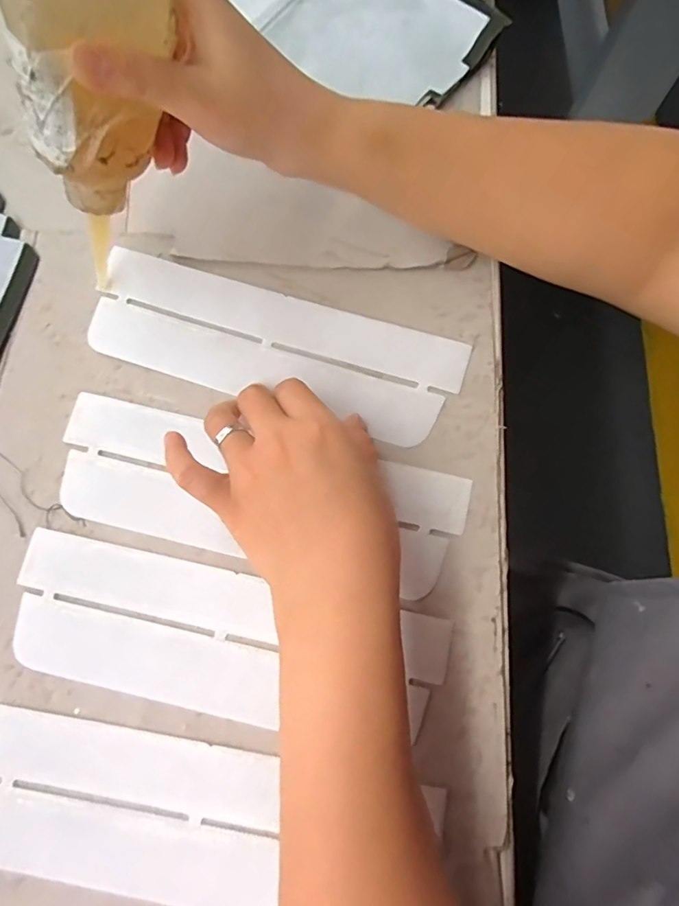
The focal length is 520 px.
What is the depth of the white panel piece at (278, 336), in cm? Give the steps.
Opposite edges: (97, 305), (445, 400)
Real span ≈ 21.4 cm
Span in pixels = √((445 - 97)² + (400 - 305)²) = 361 px
Depth = focal length · real span / span in pixels = 520 · 21.4 / 361 = 30.8 cm
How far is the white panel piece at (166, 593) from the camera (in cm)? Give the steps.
Opposite edges: (19, 579), (444, 679)
Real span ≈ 22.3 cm
Span in pixels = √((444 - 19)² + (679 - 579)²) = 437 px
Depth = focal length · real span / span in pixels = 520 · 22.3 / 437 = 26.5 cm
